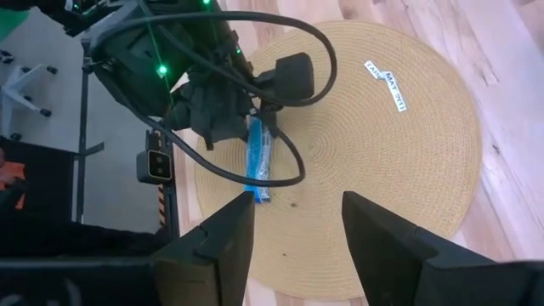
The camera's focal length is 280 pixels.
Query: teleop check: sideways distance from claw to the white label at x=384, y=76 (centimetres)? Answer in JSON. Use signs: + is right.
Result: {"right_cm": 12.9}
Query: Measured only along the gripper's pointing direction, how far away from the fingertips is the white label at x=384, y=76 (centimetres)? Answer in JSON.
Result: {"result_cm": 26.8}
